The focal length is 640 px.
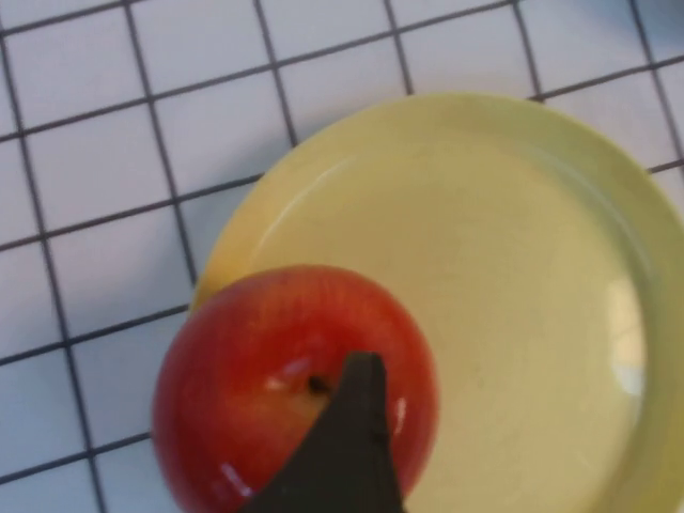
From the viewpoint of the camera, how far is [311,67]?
0.844ft

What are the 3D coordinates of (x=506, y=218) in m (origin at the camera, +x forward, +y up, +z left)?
(0.250, 0.018, -0.065)

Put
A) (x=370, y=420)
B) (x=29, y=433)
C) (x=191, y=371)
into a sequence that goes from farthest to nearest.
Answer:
(x=29, y=433)
(x=191, y=371)
(x=370, y=420)

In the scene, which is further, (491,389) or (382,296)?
(491,389)

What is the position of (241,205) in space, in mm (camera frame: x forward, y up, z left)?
(233, 21, 35)

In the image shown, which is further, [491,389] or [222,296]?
[491,389]

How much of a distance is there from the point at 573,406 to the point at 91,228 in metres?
0.194

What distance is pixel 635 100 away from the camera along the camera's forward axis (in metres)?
0.258

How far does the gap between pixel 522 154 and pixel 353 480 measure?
19.7 cm

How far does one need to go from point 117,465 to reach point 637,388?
0.637 feet

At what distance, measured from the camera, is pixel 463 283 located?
0.810 feet

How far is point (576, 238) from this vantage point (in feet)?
0.819

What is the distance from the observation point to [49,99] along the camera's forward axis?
0.253 metres

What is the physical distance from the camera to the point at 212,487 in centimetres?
16.5

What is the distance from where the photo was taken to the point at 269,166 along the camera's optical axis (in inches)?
9.94

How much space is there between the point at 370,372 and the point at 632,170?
17.4 cm

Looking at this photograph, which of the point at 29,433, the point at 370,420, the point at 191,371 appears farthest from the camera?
the point at 29,433

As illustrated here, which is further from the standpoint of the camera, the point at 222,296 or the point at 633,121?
the point at 633,121

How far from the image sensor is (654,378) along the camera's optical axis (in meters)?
0.242

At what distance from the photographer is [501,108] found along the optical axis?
0.241 metres

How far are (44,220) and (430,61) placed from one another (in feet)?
0.532

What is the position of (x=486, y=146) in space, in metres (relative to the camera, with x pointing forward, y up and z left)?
(0.250, 0.046, -0.058)

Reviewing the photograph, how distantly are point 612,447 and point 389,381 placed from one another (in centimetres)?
11.7
